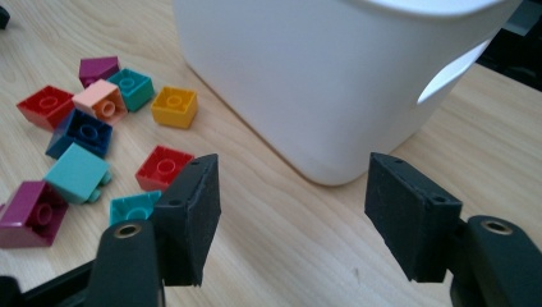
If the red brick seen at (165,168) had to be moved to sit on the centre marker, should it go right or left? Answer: right
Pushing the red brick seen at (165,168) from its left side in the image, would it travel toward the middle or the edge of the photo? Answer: the middle
